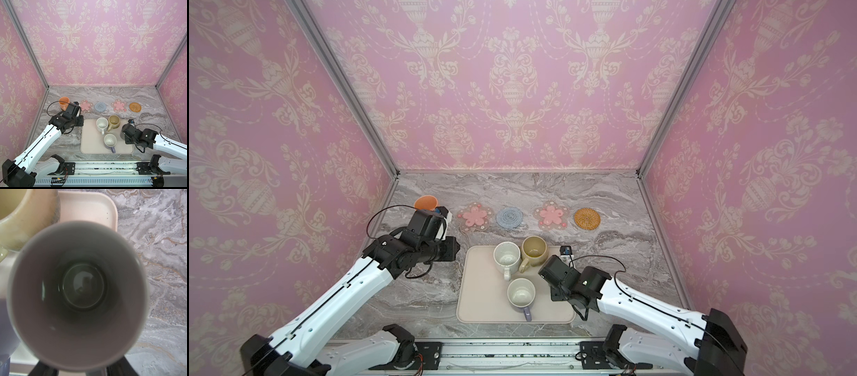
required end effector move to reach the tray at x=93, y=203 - right by 21 mm, up by 115 mm, forward by 140 mm
